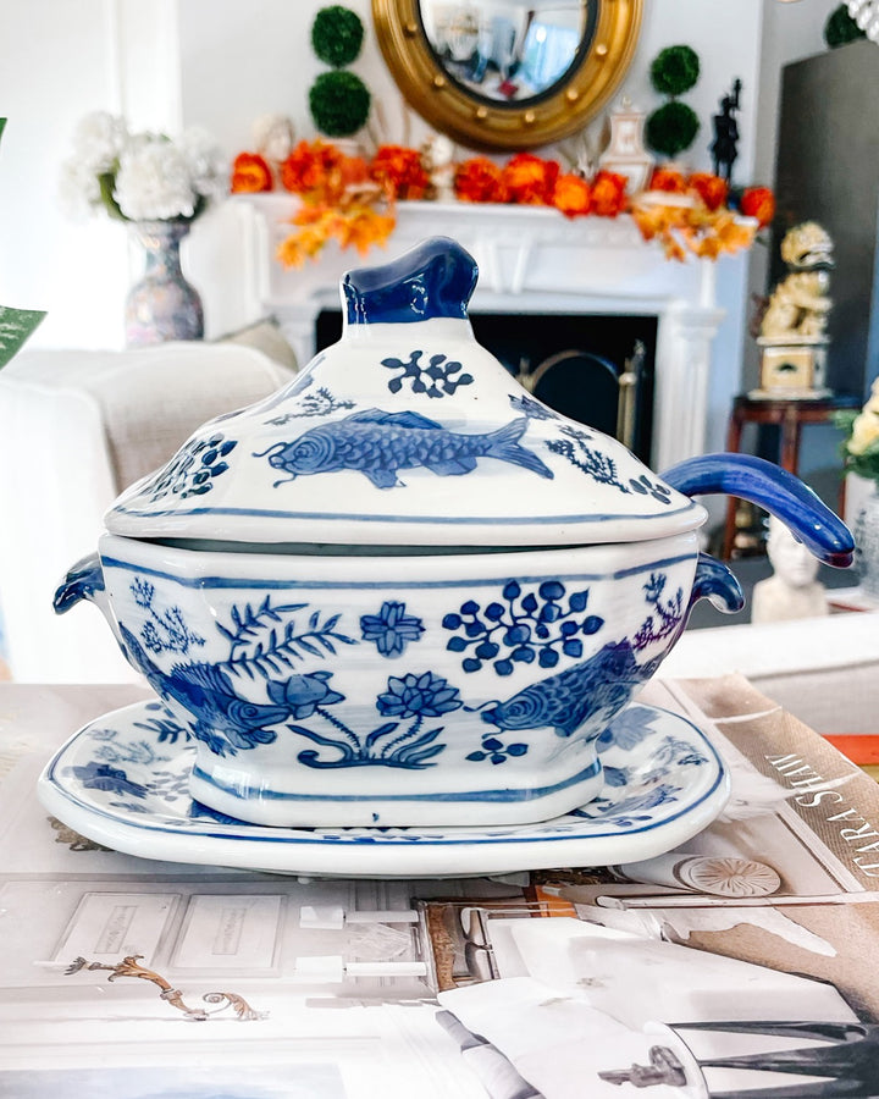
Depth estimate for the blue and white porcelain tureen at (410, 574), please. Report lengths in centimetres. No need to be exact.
About 54 cm.

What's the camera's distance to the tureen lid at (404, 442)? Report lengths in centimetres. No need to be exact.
55 cm, roughly.

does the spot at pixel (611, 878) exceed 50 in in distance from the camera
Nope.

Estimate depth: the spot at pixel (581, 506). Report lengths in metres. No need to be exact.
It's about 0.54 m away.

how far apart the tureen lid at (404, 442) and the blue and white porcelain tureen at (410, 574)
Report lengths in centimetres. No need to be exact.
Somewhere around 4 cm.

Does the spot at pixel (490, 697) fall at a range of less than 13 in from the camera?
Nope.

